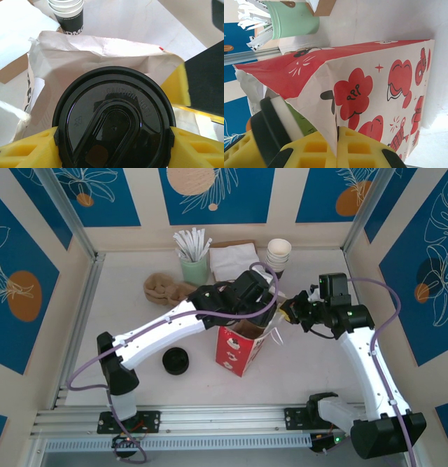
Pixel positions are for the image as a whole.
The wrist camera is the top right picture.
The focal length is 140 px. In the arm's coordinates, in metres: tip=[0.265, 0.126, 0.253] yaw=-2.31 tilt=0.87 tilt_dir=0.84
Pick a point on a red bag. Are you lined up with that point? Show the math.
Red bag: pixel (364, 87)
Going straight down, the gripper lands at: (445, 62)
Error right in the image ≈ -0.011 m
Error up in the image ≈ 0.017 m (measured parallel to the ground, though from here the point appears below the landing spot)
Image right, in the arm's axes = (cos(yaw), sin(yaw)) = (cos(-2.31), sin(-2.31)) = (-0.674, -0.739)
Image up, in the arm's axes = (-sin(yaw), cos(yaw)) = (0.739, -0.674)
Move = error right * image right + error up * image up = -0.011 * (-0.674, -0.739) + 0.017 * (0.739, -0.674) = (0.020, -0.003) m
Target = tip + move = (0.265, 0.126) + (0.020, -0.003) = (0.285, 0.123) m
Length of the move = sqrt(0.020^2 + (-0.003)^2) = 0.02022 m
Lined up (within 0.02 m)? 0.02022 >= 0.02, so no
